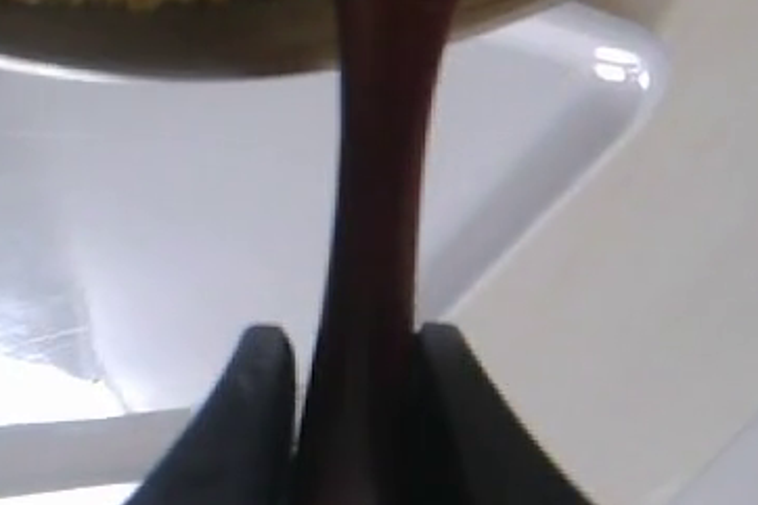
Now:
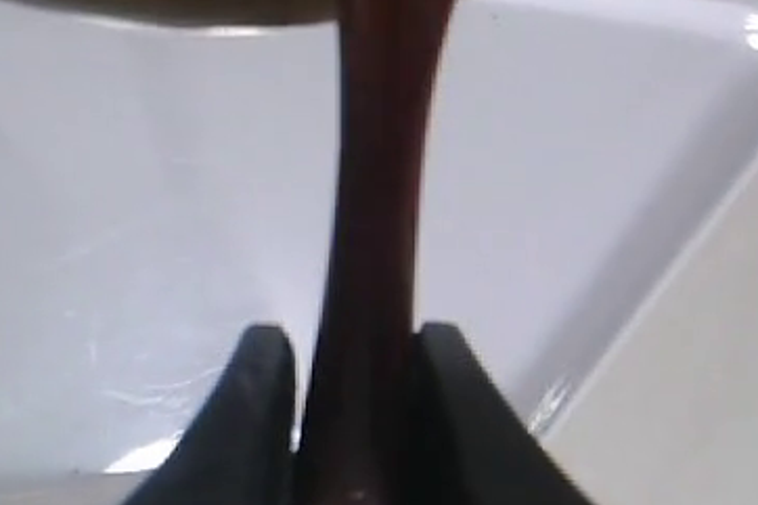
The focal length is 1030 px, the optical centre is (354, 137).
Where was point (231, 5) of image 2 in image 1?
[148, 47]
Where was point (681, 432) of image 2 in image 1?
hidden
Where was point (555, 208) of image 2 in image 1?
hidden
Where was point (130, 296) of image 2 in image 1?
out of view
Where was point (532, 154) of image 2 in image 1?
hidden
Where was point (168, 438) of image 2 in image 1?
out of view
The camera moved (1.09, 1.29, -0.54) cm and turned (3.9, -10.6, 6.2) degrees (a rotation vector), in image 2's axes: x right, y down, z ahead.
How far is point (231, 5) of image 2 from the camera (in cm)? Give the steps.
Same point in image 1: (148, 47)
Lens distortion: small
With the camera's turn undone = (148, 47) rotated by (-3.9, 10.6, -6.2) degrees = (337, 131)
Parallax in y = 131 - 5 = 126 px
Pixels from centre = 131 - 137 = -6 px
Depth = (focal length * move down - pixels from centre * move ahead) / parallax = (1030 * 1.29 - (-6) * (-0.54)) / 126 = (1328.7 - 3.24) / 126 = 1325.46 / 126 = 10.5 cm
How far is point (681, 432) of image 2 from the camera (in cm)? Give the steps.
Same point in image 1: hidden, so can't triangulate
Estimated depth ≈ 39.3 cm
